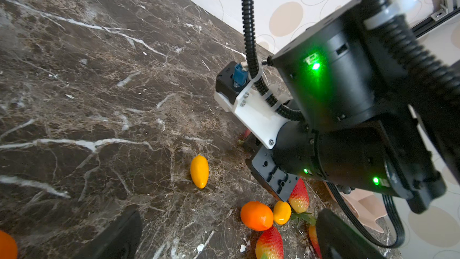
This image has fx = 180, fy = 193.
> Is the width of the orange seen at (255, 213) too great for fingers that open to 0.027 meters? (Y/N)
Y
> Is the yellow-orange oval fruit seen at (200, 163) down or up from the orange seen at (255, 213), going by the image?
up
